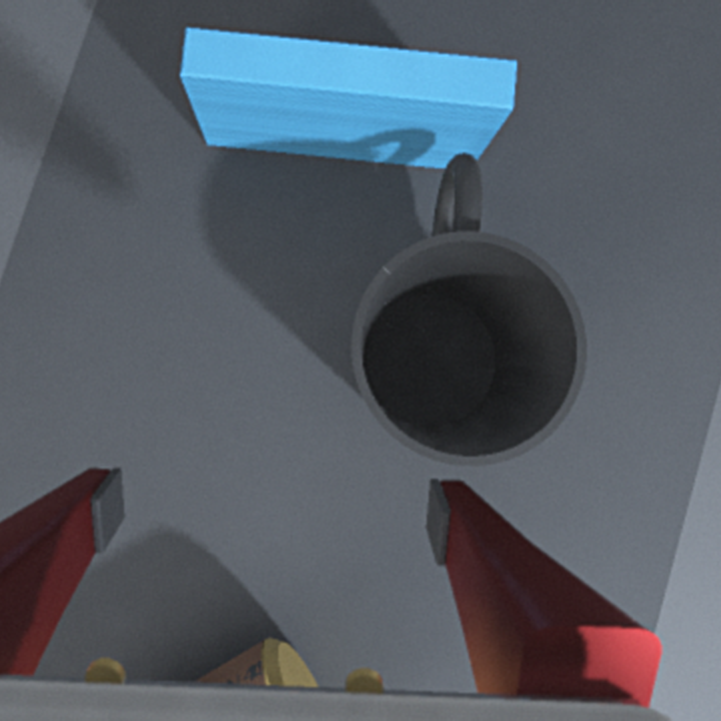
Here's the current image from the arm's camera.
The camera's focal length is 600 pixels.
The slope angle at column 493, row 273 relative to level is 84 deg.
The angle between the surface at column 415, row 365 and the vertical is 90 deg.
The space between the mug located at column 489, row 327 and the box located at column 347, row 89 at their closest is 1.1 cm.
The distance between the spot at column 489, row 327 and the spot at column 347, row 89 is 11.7 cm.
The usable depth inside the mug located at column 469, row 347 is 6.7 cm.
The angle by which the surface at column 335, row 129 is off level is 90 deg.
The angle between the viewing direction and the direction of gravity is 6 deg.
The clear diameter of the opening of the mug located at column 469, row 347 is 7.3 cm.
